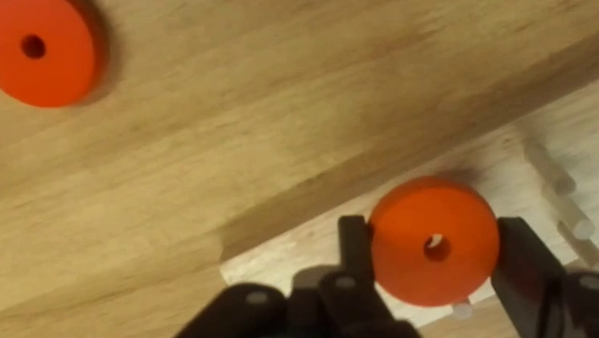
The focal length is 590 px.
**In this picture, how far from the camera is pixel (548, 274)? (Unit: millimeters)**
130 millimeters

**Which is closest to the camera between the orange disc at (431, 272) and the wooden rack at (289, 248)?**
The orange disc

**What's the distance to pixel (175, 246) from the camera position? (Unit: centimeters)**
21.1 centimeters

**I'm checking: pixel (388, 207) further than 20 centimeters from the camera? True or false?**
False

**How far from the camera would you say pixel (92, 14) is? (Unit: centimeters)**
18.1 centimeters

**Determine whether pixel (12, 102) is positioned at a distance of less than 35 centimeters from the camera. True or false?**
True

